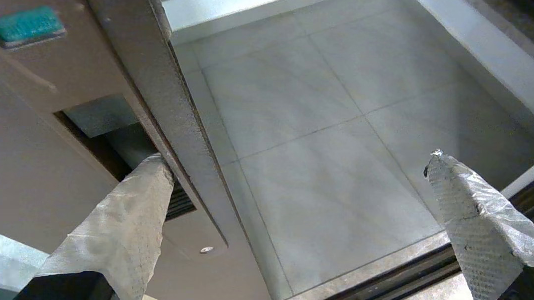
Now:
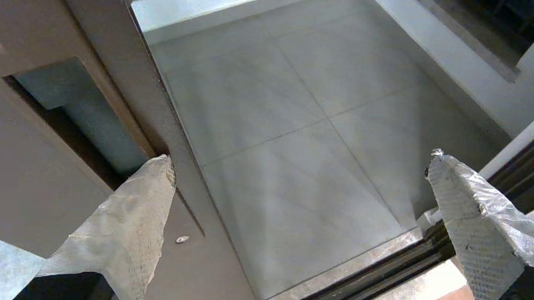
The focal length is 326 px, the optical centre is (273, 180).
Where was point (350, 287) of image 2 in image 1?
[387, 283]
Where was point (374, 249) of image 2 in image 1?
[411, 246]
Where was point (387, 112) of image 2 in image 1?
[424, 109]
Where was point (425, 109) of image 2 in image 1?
[464, 106]
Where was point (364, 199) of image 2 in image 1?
[400, 196]
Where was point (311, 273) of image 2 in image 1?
[346, 268]
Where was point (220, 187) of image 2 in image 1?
[256, 181]
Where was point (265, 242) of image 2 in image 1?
[300, 236]
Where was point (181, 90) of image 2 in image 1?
[218, 86]
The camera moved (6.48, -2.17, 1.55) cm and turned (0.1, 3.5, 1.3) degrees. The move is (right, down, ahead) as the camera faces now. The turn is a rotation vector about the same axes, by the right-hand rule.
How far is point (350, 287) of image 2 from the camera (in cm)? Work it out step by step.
Same point in image 1: (387, 283)
Lens distortion: small
With the camera's turn undone = (387, 283) rotated by (-0.1, -3.5, -1.3) degrees = (367, 279)
Disparity in x = 367 - 350 = 17 px
Pixels from centre = 367 - 273 = 94 px
Depth = (focal length * move right - pixels from centre * move ahead) / disparity = (326 * 6.48 - 94 * 1.55) / 17 = (2112.48 - 145.7) / 17 = 1966.78 / 17 = 115.7 cm
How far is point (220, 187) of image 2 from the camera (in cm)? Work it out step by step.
Same point in image 1: (256, 181)
Lens distortion: small
With the camera's turn undone = (256, 181) rotated by (-0.1, -3.5, -1.3) degrees = (236, 182)
Disparity in x = 236 - 220 = 16 px
Pixels from centre = 236 - 273 = -37 px
Depth = (focal length * move right - pixels from centre * move ahead) / disparity = (326 * 6.48 - (-37) * 1.55) / 16 = (2112.48 - (-57.35)) / 16 = 2169.83 / 16 = 135.6 cm
